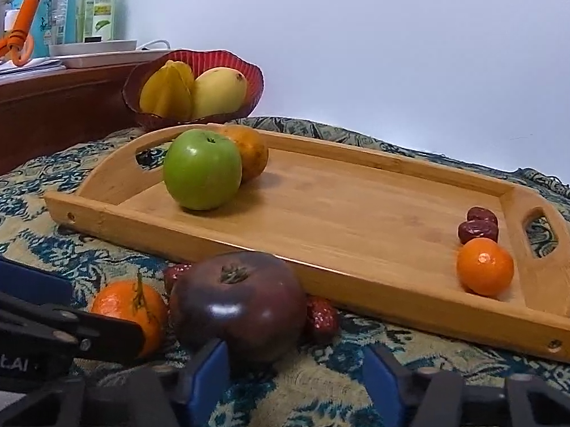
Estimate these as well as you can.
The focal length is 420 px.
<question>Reading this image like a line of Arabic text, which would you reach first, the dark purple fruit @ (239,305) or the mandarin @ (129,308)?</question>
<answer>the dark purple fruit</answer>
<question>If you swept your gaze across the photo from one side edge to the other, which edge, right or left, should you start from to reach the mandarin @ (129,308) as late as possible?</question>
<answer>right</answer>
<question>If the image is revealed gradually from the bottom up, which of the dark purple fruit @ (239,305) or the green apple appears last?</question>
<answer>the green apple</answer>
<question>If the image is read out row by row starting from the top, is the green apple reached after the mandarin @ (129,308)?</question>
<answer>no</answer>
